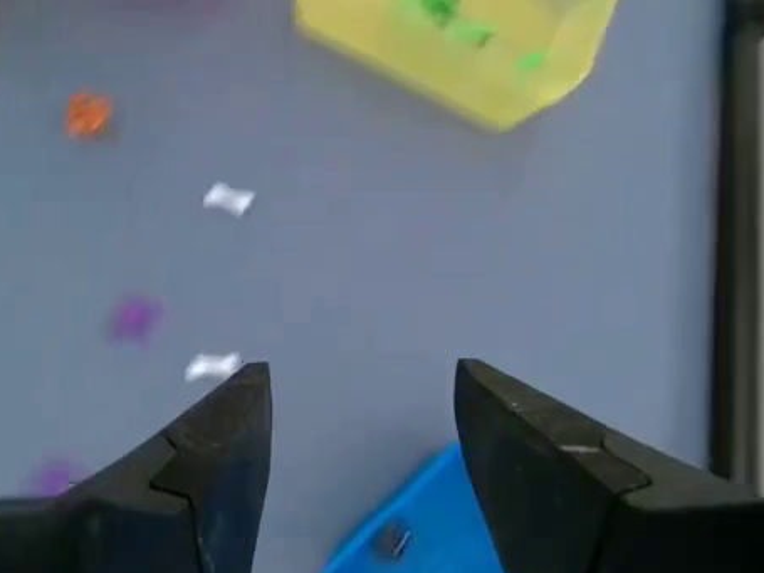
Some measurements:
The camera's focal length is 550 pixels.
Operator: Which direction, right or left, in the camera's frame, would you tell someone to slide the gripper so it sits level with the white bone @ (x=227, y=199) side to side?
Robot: left
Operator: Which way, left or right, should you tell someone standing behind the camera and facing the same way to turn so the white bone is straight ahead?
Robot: left
